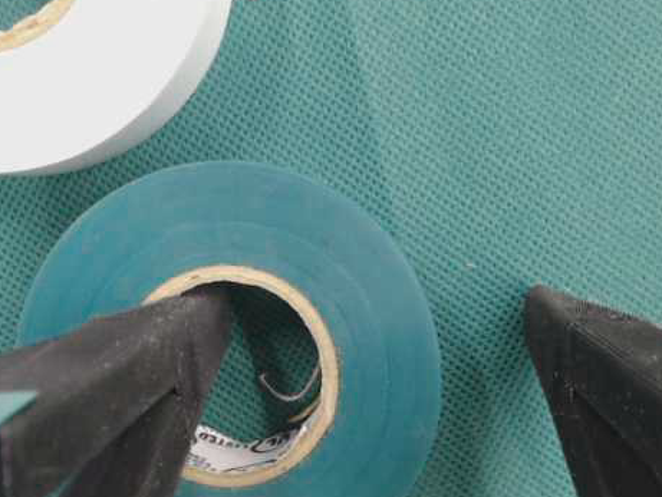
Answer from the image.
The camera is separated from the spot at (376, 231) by 14 cm.
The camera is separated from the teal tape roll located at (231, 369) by 16 cm.
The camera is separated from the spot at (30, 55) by 14 cm.
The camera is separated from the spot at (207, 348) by 15 cm.
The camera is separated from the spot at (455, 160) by 16 cm.
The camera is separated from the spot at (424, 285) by 16 cm.
